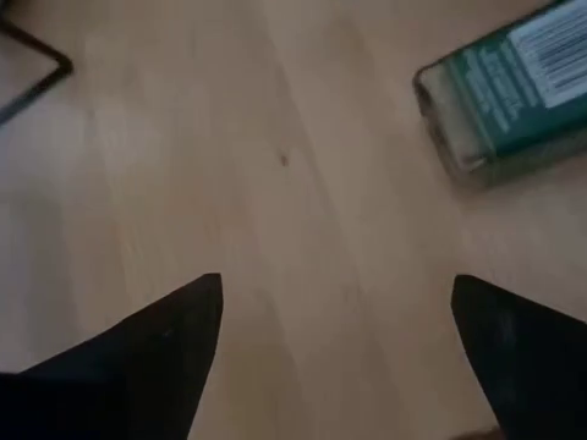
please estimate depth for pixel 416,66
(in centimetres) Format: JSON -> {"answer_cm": 17.6}
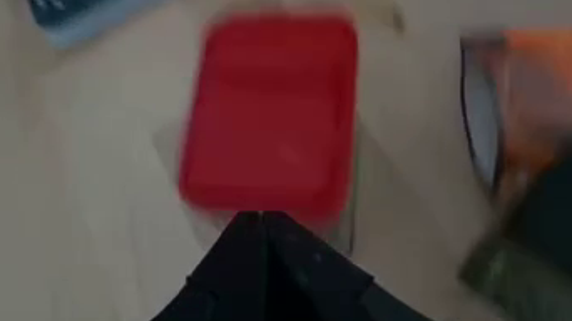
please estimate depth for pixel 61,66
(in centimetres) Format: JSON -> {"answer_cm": 27.3}
